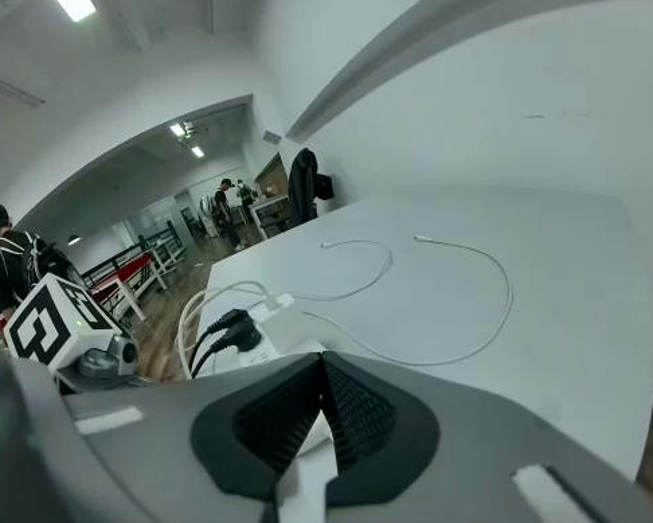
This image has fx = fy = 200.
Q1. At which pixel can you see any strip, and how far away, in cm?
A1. [261, 355], 23.0cm

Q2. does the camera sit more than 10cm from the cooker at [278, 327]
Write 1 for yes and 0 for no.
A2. I don't see a cooker.

